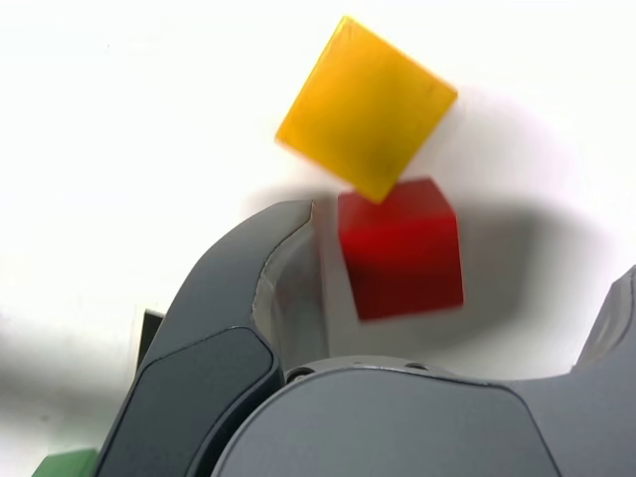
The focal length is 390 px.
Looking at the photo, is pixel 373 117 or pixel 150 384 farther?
pixel 373 117

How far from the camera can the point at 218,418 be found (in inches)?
2.37

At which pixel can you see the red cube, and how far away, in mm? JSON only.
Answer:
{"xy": [399, 260], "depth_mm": 130}

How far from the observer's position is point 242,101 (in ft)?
0.502

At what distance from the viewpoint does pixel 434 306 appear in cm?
13.7

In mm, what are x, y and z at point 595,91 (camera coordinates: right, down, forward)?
(105, -55, 144)

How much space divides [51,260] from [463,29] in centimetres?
21.1

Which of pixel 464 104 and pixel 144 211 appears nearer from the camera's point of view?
pixel 464 104

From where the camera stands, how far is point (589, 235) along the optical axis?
0.169 meters

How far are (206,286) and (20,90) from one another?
0.138 metres

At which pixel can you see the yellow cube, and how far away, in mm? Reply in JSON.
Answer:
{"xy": [365, 108], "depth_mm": 111}

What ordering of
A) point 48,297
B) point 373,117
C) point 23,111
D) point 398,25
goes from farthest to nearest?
point 48,297
point 23,111
point 398,25
point 373,117

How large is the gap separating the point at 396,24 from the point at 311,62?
0.033m

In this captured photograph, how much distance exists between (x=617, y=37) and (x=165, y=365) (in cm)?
17.6

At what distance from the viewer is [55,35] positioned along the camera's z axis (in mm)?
146

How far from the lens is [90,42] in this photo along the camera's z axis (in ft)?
0.480

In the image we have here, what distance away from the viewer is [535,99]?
0.480 ft

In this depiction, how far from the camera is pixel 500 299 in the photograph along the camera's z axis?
0.187 meters

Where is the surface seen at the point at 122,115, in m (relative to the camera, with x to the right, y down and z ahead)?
(-0.079, -0.051, 0.158)
